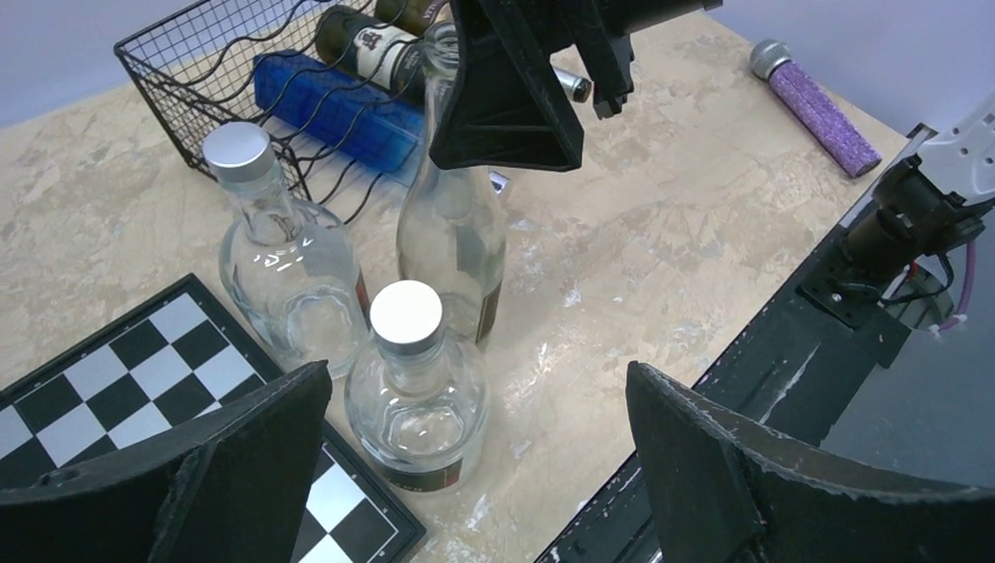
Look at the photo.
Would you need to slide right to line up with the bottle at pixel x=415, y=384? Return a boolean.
false
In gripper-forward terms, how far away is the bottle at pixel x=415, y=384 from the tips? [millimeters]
52 mm
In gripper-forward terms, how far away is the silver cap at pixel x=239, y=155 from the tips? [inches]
5.6 in
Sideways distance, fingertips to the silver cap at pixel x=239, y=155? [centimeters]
left by 12.8 cm
